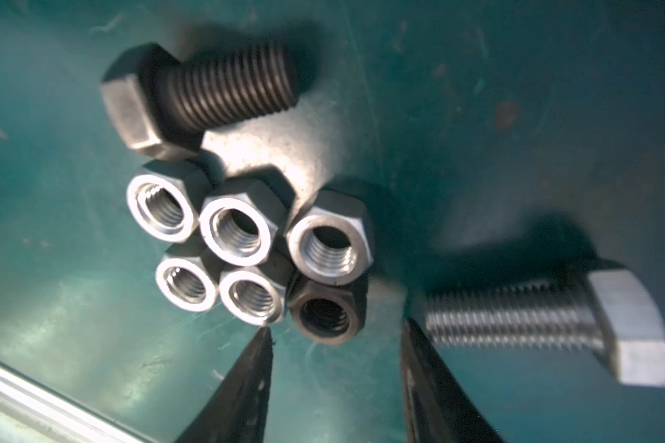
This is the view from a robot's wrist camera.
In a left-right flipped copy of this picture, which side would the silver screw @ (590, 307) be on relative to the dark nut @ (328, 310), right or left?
Left.
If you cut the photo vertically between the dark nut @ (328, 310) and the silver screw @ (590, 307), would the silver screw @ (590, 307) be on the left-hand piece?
No.
